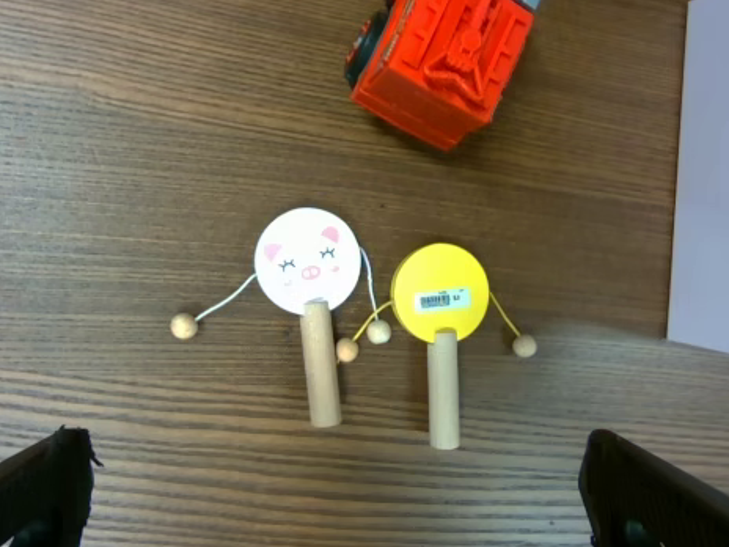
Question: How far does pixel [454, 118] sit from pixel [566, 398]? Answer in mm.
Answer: about 175 mm

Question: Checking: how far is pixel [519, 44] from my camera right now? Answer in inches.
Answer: about 7.7 in

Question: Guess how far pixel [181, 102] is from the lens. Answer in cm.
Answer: about 22.7 cm

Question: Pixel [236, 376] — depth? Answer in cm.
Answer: about 24.1 cm

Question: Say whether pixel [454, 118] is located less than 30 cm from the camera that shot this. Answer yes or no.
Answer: yes

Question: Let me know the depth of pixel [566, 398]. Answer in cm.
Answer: about 28.8 cm

